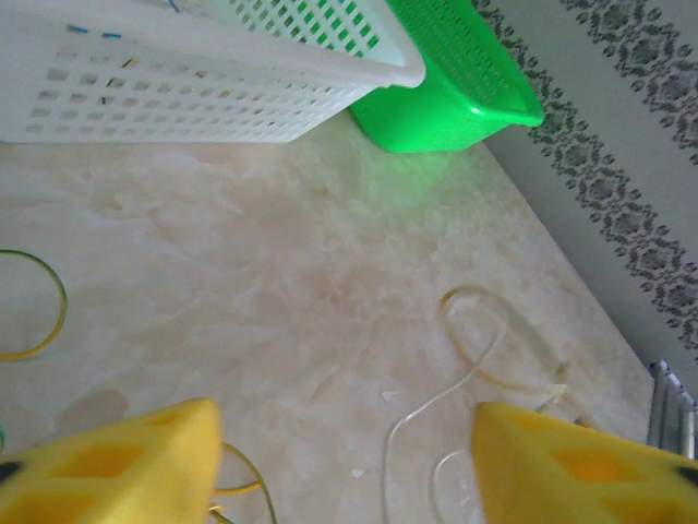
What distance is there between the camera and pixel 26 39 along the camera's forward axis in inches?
5.23

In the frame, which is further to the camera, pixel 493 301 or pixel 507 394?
pixel 493 301

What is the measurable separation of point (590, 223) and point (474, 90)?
270 mm

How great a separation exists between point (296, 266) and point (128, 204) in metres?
0.10

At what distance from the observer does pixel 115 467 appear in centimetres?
7.3

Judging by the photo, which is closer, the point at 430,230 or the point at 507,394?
the point at 507,394

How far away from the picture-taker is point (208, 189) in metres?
0.26

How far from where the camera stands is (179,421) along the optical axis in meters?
0.08

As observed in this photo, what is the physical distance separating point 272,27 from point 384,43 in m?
0.10

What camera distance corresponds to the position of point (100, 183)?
0.21 m

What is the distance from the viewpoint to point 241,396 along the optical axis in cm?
20.2

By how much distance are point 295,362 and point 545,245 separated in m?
0.45

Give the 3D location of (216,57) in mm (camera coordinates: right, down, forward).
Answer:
(-45, -75, 153)

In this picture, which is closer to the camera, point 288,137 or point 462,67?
point 288,137

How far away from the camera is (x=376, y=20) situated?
0.28 meters

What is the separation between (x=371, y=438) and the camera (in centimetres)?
23.6

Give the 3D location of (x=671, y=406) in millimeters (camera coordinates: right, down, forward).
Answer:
(423, 181, 545)
